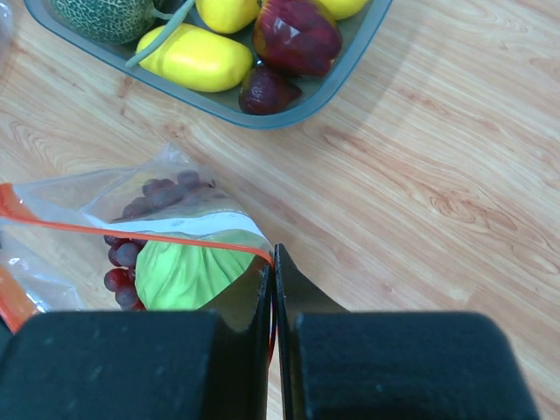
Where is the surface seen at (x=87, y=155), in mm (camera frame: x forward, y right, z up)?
(390, -219, 62)

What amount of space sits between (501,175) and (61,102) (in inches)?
19.48

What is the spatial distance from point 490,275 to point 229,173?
275 mm

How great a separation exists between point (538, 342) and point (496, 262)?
0.078 m

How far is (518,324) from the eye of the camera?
12.10 inches

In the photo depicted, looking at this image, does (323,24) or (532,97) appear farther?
(532,97)

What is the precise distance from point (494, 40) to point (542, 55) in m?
0.048

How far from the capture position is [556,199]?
317 millimetres

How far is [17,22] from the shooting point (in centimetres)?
42.8

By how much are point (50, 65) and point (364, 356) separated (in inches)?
20.29

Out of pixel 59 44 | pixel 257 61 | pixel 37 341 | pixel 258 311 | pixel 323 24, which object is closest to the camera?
pixel 37 341

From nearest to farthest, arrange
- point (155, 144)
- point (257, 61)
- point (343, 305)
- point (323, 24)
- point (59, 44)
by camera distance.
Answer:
point (323, 24) → point (343, 305) → point (257, 61) → point (155, 144) → point (59, 44)

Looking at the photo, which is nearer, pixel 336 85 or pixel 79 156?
pixel 336 85

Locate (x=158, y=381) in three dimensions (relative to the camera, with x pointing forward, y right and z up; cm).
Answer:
(3.0, -1.1, -1.6)

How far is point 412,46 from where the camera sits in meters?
0.357

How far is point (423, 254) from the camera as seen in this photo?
1.072 ft

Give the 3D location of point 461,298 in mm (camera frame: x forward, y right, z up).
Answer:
(317, 175, -85)

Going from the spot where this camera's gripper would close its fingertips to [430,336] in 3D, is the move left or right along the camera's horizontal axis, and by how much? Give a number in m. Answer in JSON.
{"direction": "right", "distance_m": 0.016}

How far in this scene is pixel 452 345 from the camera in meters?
0.032

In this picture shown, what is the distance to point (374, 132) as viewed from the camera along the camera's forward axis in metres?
0.349

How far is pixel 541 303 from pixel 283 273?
0.321 meters

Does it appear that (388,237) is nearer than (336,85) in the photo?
No

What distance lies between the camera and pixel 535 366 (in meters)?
0.301

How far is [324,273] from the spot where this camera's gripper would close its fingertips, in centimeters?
19.9

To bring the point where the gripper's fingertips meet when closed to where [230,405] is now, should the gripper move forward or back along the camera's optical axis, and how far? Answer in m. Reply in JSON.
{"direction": "back", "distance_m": 0.103}

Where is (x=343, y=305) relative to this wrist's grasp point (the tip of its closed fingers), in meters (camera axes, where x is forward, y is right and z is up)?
(0.181, 0.067, -0.075)

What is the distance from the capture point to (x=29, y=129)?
0.405 metres
